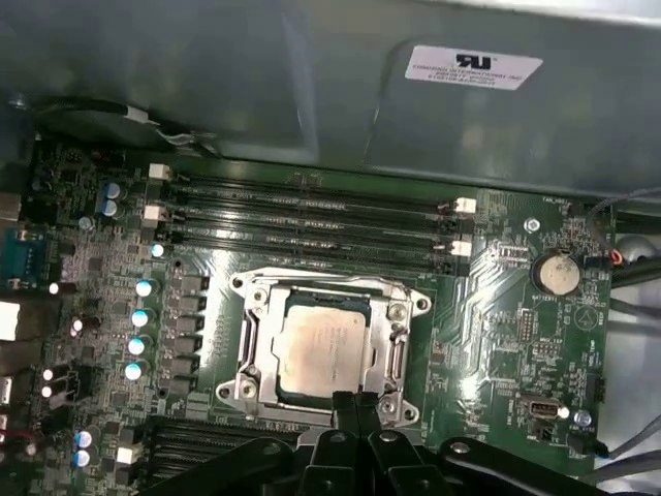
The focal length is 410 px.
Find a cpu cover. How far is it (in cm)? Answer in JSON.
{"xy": [322, 286], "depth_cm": 20.6}
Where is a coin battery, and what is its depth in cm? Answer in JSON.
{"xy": [558, 273], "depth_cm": 20.3}
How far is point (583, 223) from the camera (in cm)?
20.9
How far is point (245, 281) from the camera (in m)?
0.208
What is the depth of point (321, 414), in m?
0.203
